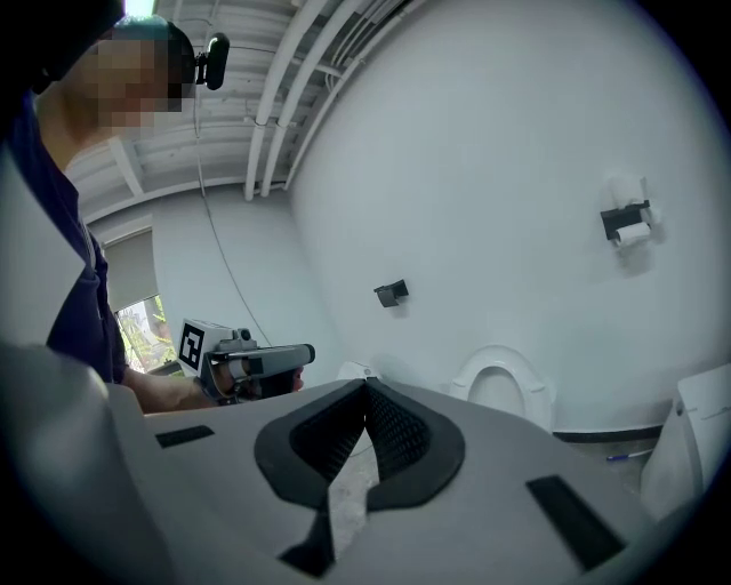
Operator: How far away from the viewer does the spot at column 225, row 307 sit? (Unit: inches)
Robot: 52.0in.
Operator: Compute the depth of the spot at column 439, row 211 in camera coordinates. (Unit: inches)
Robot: 28.4in.
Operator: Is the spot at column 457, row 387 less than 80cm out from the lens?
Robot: Yes.
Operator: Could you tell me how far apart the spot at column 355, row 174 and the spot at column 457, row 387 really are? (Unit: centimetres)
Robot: 129.0cm.
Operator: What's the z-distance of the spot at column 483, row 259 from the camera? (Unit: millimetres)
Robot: 641mm.
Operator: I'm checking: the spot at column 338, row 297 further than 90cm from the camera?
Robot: Yes.
